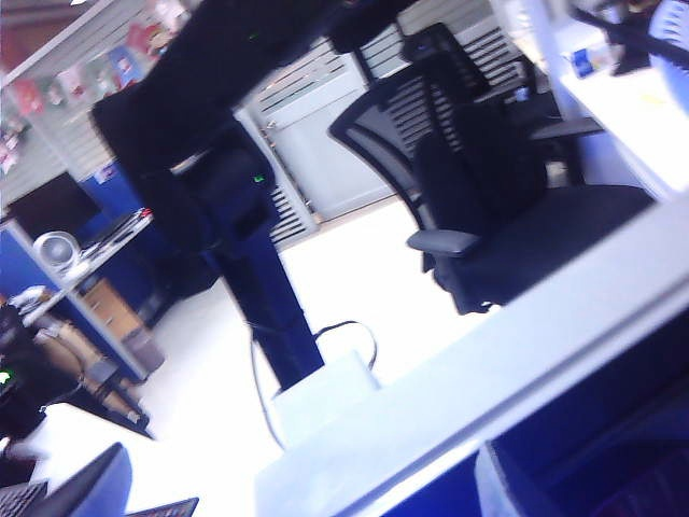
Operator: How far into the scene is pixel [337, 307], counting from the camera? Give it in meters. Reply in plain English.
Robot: Measured from the camera, pixel [337, 307] is 2.31m away.
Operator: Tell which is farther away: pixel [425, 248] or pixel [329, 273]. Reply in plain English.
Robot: Seen from the camera, of pixel [425, 248] and pixel [329, 273] the further one is pixel [329, 273].
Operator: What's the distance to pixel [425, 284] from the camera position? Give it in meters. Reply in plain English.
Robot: Pixel [425, 284] sits 2.09m from the camera.
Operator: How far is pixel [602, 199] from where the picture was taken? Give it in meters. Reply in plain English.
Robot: The estimated depth of pixel [602, 199] from the camera is 1.21m.
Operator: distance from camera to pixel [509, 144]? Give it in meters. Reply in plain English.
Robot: In this image, the depth of pixel [509, 144] is roughly 1.33m.
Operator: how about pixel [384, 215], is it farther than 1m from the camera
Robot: yep
